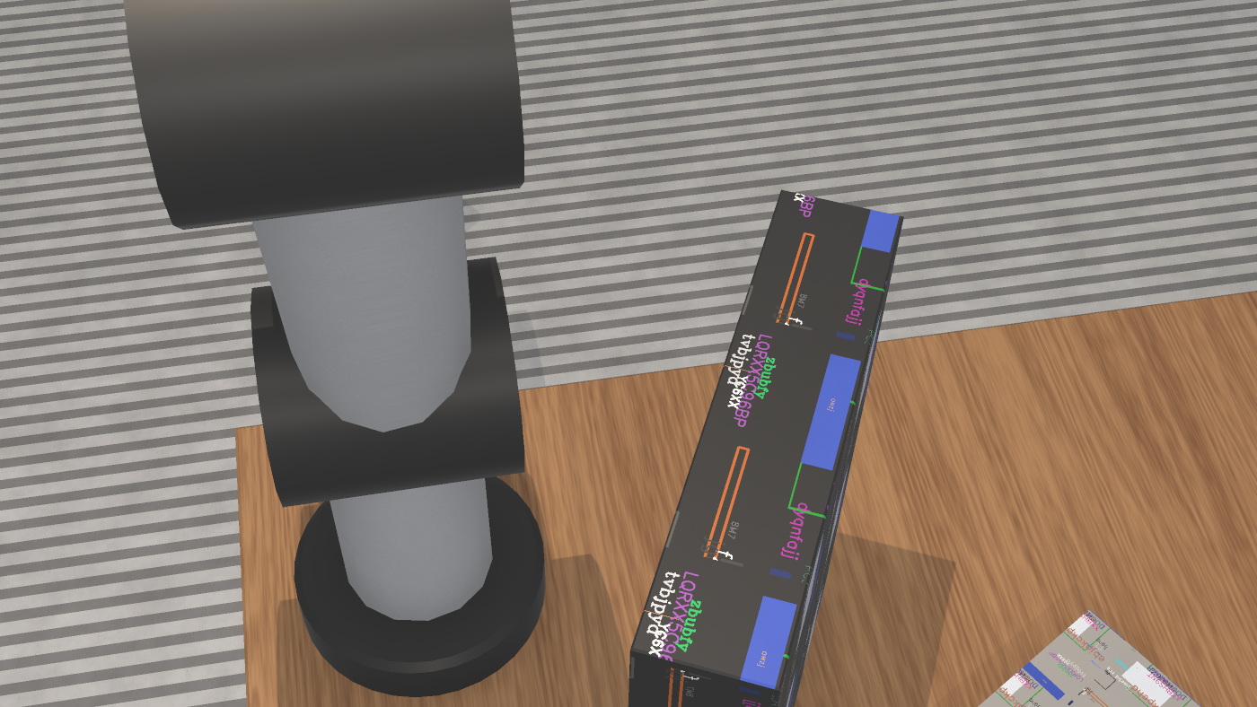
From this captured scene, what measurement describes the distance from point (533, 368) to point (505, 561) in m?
1.046

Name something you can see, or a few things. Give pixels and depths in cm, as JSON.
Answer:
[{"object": "box", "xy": [769, 467], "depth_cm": 60.5}]

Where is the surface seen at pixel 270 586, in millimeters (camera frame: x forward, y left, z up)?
(910, 196, -128)

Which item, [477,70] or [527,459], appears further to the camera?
[527,459]

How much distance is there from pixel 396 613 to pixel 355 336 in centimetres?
26.4

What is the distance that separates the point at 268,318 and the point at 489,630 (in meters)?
0.226

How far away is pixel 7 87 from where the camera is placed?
7.210 feet

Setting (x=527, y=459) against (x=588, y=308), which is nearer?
(x=527, y=459)

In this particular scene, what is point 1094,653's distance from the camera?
2.844 ft

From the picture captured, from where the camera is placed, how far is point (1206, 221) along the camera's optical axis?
81.92 inches

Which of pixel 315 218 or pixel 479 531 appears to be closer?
pixel 315 218

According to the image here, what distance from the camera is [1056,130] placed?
217.7cm

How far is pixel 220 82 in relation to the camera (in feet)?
1.569

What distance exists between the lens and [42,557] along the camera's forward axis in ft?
5.763

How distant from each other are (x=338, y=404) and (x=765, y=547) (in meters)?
0.207

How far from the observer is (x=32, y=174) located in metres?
2.101

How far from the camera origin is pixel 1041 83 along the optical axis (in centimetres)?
223.2

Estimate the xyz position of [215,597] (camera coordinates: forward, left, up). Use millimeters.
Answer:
(1730, 431, -255)
